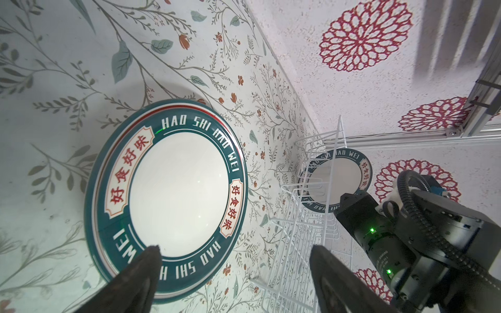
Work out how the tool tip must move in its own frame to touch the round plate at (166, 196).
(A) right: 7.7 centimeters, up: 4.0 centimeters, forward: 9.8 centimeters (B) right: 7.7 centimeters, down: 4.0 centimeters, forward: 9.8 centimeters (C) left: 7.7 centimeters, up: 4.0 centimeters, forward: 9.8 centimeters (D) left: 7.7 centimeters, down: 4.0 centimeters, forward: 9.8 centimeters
D
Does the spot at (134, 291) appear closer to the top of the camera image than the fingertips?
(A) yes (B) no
B
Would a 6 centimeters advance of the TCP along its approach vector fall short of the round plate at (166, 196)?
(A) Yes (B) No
A
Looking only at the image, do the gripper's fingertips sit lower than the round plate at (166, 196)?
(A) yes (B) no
A
